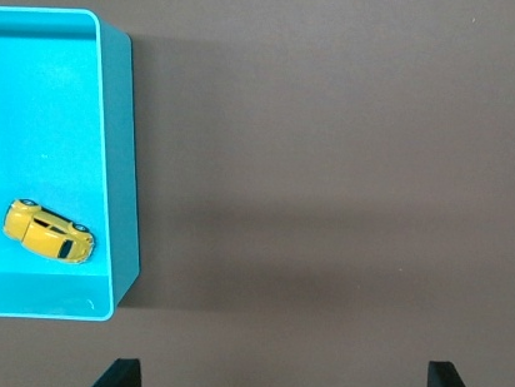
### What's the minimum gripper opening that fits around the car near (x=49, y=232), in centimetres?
I'd put it at 5.0 cm.

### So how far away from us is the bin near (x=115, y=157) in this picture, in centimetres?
51.3 cm, roughly.

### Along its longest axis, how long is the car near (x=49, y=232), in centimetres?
Probably 10.4 cm.

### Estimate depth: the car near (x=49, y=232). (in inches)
Close to 22.0 in.

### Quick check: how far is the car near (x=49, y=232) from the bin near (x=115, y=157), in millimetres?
Just about 136 mm.

